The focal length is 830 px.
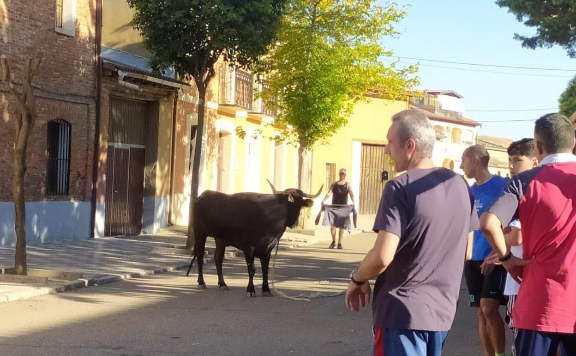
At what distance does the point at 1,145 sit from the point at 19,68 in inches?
66.5

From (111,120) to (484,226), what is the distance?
17.4 meters

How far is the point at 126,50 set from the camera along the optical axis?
23344 mm

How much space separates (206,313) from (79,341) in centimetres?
232

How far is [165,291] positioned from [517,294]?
7.80m

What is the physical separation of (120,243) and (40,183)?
2.32 metres

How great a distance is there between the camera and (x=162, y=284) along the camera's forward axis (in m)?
13.2

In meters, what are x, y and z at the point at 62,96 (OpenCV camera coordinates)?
(-5.14, -1.86, 18.98)

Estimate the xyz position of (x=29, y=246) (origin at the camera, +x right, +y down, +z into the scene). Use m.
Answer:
(-5.47, 1.44, 17.62)

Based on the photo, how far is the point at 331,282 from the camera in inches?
550

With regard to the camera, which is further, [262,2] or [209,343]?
[262,2]

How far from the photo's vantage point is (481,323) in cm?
734

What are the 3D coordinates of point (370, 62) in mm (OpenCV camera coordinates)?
(2436, -3387, 24469)

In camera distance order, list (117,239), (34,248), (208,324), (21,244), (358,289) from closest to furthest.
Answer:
(358,289), (208,324), (21,244), (34,248), (117,239)

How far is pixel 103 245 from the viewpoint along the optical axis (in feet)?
61.1

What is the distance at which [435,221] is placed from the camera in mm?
4230

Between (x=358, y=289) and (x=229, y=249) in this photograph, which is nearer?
(x=358, y=289)

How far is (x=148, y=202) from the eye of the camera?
75.8 ft

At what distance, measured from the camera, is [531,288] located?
4609mm

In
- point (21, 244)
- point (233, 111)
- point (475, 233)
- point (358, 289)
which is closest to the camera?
point (358, 289)

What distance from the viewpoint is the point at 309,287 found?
43.1 feet

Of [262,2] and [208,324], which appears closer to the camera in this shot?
[208,324]

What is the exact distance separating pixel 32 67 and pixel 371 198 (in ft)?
97.0
